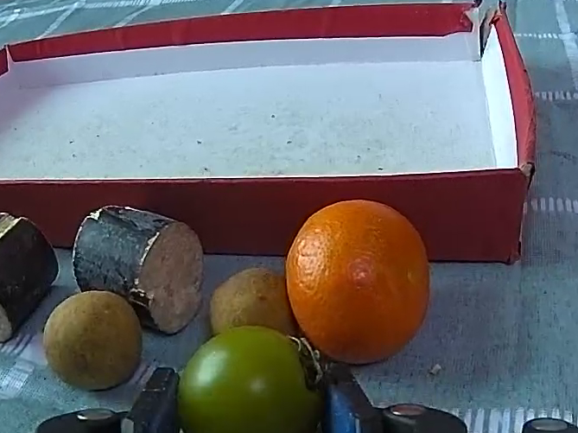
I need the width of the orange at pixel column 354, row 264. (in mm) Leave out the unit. 38
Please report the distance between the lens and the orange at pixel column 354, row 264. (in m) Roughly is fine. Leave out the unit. 0.16
